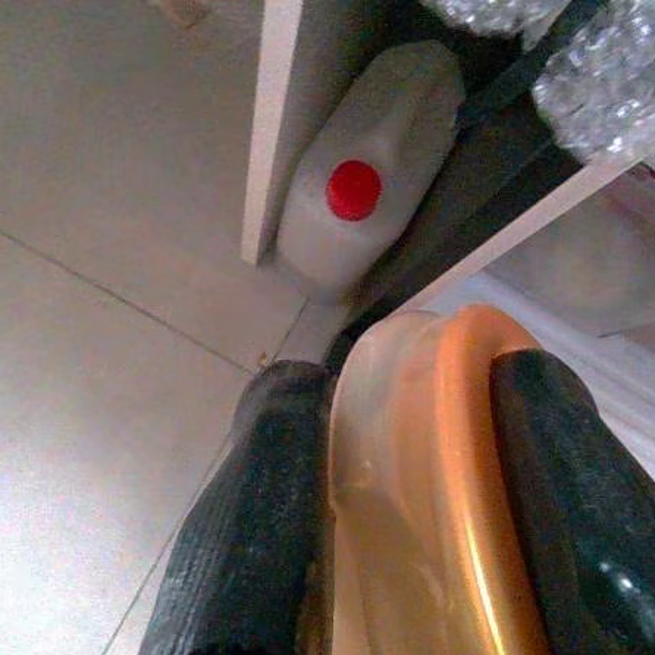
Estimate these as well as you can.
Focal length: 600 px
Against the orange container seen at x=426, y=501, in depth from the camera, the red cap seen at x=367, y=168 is farther.
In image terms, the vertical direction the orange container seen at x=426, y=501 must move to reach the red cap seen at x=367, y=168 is up.
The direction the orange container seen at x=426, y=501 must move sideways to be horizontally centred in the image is left.
